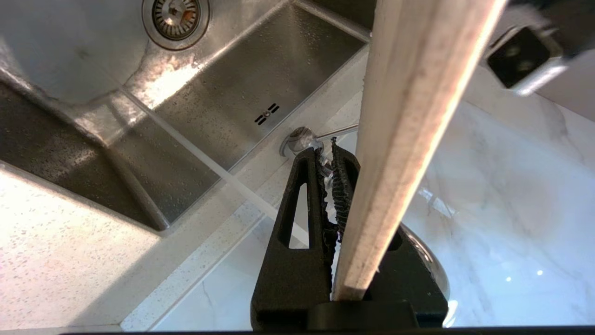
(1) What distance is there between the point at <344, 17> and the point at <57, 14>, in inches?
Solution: 17.5in.
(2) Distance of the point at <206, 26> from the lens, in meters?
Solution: 0.509m.
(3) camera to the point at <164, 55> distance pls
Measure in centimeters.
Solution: 48.4cm.
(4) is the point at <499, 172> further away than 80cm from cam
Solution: No.
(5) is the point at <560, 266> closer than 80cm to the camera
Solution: Yes.
